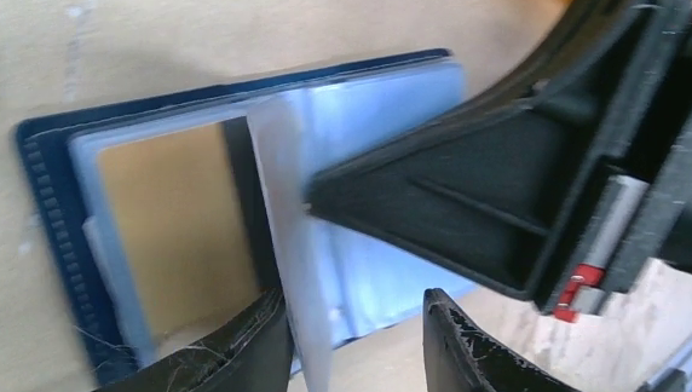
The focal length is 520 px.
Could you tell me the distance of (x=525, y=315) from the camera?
294mm

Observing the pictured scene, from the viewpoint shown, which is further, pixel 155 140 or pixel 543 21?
pixel 543 21

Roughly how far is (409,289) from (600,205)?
0.288 ft

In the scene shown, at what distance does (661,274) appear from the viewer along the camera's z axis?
0.433 m

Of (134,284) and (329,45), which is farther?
(329,45)

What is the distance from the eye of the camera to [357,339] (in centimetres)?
20.3

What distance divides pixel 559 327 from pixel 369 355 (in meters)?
0.165

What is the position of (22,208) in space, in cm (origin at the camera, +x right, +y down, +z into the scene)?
(-8.0, 0.3, 13.5)

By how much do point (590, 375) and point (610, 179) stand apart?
275 mm

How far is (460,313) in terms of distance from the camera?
11.7 cm

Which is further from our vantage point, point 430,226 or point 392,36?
point 392,36

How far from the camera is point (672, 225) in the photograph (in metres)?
0.155

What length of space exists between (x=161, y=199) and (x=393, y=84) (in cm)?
9.1

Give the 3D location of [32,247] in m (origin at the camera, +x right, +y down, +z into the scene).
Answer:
(-0.079, 0.013, 0.137)

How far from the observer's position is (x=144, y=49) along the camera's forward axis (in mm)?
149

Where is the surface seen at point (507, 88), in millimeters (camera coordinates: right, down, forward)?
(52, -34, 165)

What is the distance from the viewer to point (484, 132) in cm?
16.2

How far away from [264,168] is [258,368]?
0.079 m

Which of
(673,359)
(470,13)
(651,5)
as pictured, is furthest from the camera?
(673,359)

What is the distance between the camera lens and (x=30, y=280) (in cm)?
13.7

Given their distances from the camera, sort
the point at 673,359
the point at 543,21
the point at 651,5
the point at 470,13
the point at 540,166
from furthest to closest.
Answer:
the point at 673,359 → the point at 543,21 → the point at 470,13 → the point at 540,166 → the point at 651,5

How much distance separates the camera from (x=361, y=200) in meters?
0.174
